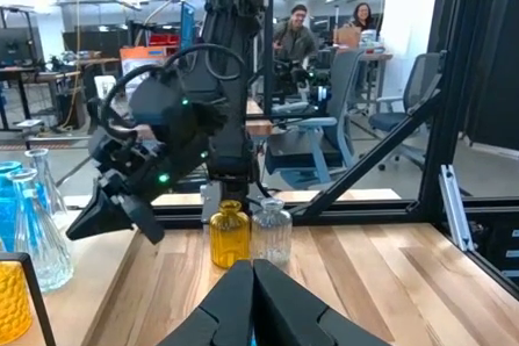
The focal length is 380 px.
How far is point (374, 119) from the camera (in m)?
3.616
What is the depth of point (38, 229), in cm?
45.8
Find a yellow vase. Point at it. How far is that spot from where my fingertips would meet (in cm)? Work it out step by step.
Where the fingertips would meet: at (255, 278), depth ≈ 11.0 cm
Yellow vase: at (230, 221), depth ≈ 57.0 cm
Forward = object depth − fingertip depth = 57.0 − 11.0 = 46.0 cm
Right of the fingertips ≈ 0.5 cm
Down from the fingertips ≈ -0.6 cm
Distance = √(forward² + right² + down²) = √(46.0² + 0.5² + (-0.6)²) = 46.0 cm
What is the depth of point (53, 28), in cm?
480.7
